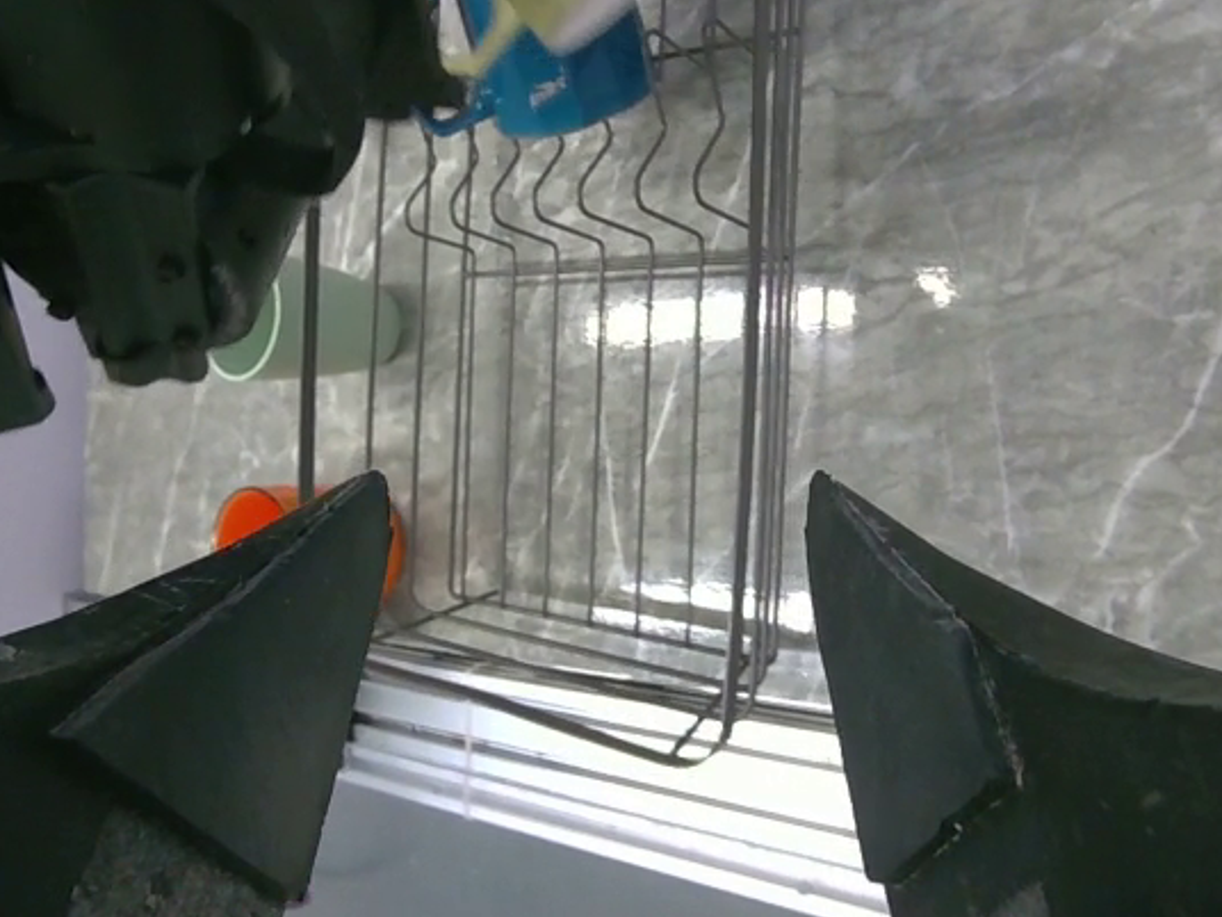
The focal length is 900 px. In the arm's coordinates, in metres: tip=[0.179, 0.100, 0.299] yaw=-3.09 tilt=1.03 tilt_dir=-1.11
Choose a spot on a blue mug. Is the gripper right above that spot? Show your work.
Blue mug: pixel (539, 94)
Spot straight below the gripper: (990, 447)
Error right in the image ≈ -0.165 m
Error up in the image ≈ 0.158 m
Image right, in the arm's axes = (cos(yaw), sin(yaw)) = (cos(-3.09), sin(-3.09)) = (-0.999, -0.052)
Image up, in the arm's axes = (-sin(yaw), cos(yaw)) = (0.052, -0.999)
Move = error right * image right + error up * image up = -0.165 * (-0.999, -0.052) + 0.158 * (0.052, -0.999) = (0.173, -0.149) m
Target = tip + move = (0.179, 0.100) + (0.173, -0.149) = (0.352, -0.049) m
Distance to move = sqrt(0.173^2 + (-0.149)^2) = 0.228 m
Lined up (within 0.02 m)? 0.228 >= 0.02, so no
